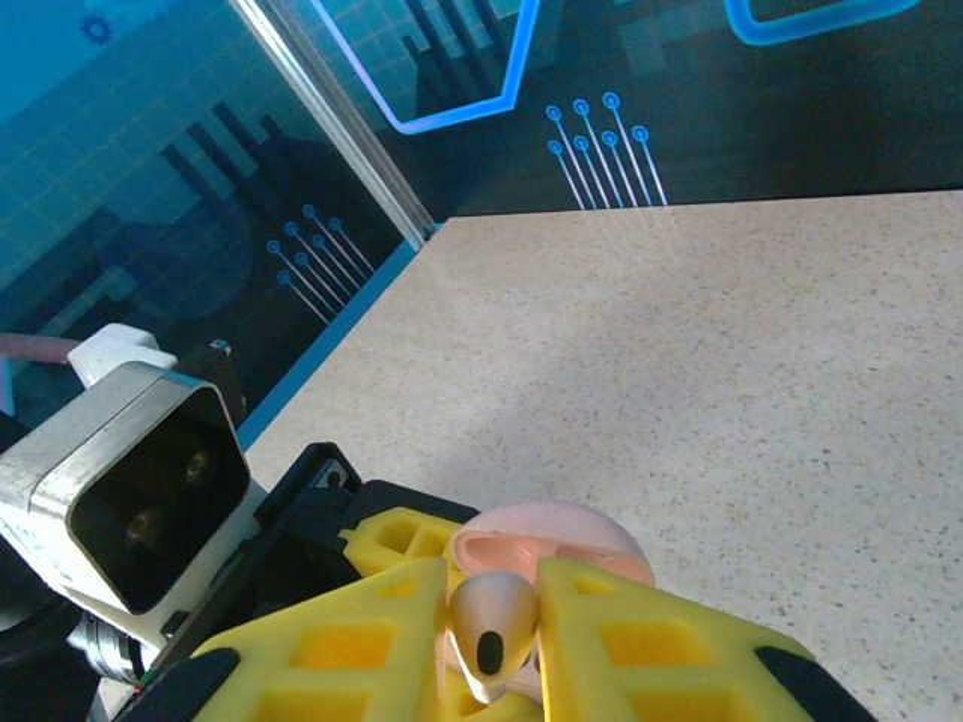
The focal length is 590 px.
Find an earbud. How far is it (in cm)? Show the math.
Position in the image: (492, 608)
Endpoints: (453, 637), (534, 637)
Size in pixels = 534 - 453 = 81 px
Physical size: about 1.1 cm
Depth = focal length * physical size / size in pixels = 590 * 1.1 / 81 = 8.0 cm
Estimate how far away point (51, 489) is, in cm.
10.7
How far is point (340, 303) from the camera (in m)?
0.890
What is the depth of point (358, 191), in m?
0.884
